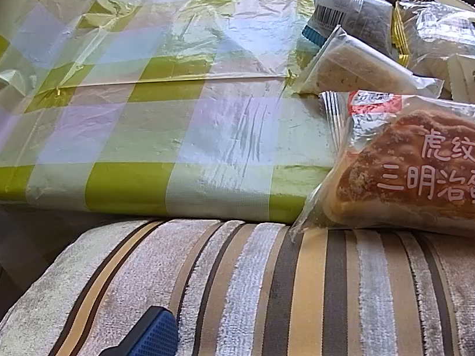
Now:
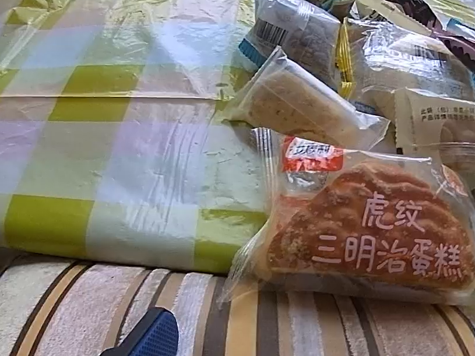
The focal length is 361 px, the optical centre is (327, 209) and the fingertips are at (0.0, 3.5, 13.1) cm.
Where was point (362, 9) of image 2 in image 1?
out of view
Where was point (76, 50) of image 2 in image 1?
[148, 46]
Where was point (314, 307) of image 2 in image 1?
[380, 243]
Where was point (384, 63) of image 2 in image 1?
[435, 35]
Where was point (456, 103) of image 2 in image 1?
out of view
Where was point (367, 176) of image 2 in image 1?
[425, 119]
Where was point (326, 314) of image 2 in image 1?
[392, 249]
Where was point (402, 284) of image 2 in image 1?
[462, 216]
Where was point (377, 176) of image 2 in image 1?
[434, 119]
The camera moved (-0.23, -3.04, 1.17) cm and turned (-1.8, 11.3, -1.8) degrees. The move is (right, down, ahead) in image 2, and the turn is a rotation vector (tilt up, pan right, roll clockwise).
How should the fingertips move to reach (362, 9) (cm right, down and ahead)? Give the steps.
Match in image 1: out of view, so can't triangulate
Depth by eye: about 24.1 cm
Right of the camera: about 2.7 cm
Down from the camera: about -15.0 cm
Offset = (right, down, depth) - fingertips = (2.7, -15.0, 24.1) - (0.0, 3.5, 13.1) = (2.7, -18.5, 11.0) cm
Would the fingertips close on that exact spot? no
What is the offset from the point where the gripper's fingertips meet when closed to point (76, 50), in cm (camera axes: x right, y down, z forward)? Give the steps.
Match in image 1: (148, 46)
Lens distortion: too large to triangulate
Depth by eye: about 20.4 cm
Right of the camera: about -19.0 cm
Down from the camera: about -12.0 cm
Offset = (right, down, depth) - fingertips = (-19.0, -12.0, 20.4) - (0.0, 3.5, 13.1) = (-19.0, -15.5, 7.3) cm
Would the fingertips close on that exact spot? no
